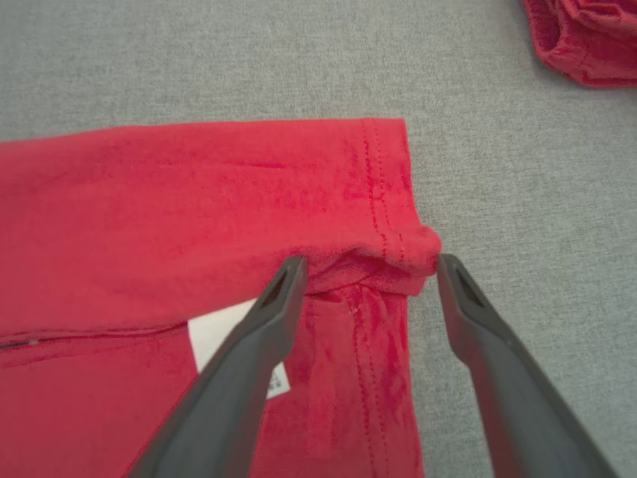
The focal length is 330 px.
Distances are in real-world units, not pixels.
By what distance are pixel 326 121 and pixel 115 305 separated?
103mm

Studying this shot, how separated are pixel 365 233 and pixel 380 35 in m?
0.120

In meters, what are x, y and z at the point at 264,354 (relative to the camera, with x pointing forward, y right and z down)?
(0.078, -0.012, 0.027)

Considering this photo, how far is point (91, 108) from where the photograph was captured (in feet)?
0.517

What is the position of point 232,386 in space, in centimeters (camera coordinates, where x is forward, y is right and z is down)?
(6.8, -1.7, 3.0)

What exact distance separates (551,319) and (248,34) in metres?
0.199

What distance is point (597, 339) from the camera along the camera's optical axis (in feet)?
0.417

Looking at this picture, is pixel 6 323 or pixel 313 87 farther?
pixel 313 87

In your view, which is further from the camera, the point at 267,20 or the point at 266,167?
the point at 267,20

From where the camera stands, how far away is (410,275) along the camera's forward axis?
0.398ft

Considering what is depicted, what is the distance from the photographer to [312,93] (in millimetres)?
158

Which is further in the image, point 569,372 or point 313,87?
point 313,87

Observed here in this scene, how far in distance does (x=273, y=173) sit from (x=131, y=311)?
0.231ft

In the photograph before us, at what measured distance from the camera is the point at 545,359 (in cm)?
12.6

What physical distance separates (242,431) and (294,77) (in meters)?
0.151

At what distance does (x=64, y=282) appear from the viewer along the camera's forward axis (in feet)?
0.407

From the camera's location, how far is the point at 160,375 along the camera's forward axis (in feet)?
0.398

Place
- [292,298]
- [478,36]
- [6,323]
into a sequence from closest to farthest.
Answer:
[292,298] → [6,323] → [478,36]

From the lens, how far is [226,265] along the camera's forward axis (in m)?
0.119

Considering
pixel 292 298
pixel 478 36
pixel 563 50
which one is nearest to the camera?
pixel 292 298

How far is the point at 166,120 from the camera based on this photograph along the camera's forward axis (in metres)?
0.155

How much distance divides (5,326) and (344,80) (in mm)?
167

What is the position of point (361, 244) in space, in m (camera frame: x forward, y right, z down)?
(0.114, 0.015, 0.002)
